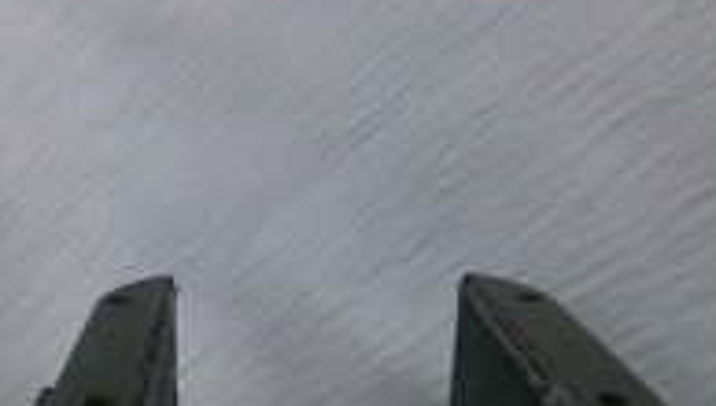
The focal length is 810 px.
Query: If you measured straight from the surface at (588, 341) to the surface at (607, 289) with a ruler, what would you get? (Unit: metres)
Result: 0.071m
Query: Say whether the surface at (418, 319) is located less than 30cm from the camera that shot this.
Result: Yes
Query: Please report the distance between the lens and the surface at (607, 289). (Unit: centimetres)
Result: 15.3cm
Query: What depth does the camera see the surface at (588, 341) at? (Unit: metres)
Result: 0.086m
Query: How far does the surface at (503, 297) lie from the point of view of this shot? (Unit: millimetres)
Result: 97mm
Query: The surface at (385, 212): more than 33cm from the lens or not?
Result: No
